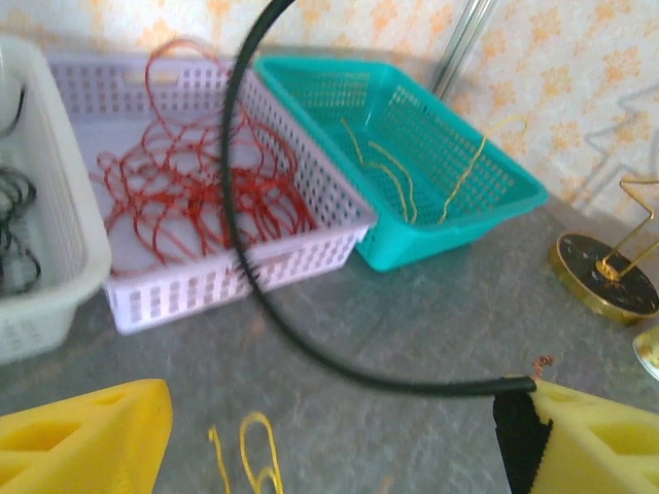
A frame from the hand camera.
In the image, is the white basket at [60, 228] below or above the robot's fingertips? above
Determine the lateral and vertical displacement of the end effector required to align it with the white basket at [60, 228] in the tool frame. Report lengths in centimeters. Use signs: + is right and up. [-22.1, -5.7]
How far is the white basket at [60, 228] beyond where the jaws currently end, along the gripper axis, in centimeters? 23.1
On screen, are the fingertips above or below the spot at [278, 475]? above
